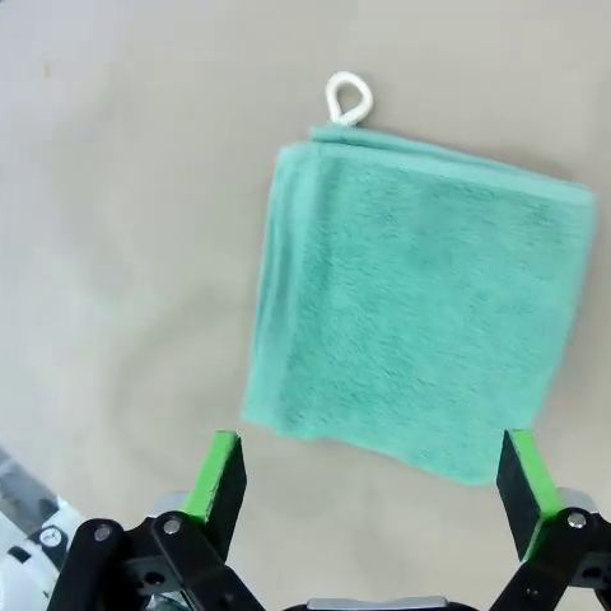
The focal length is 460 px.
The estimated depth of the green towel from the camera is 253 mm.
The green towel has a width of 179 mm.
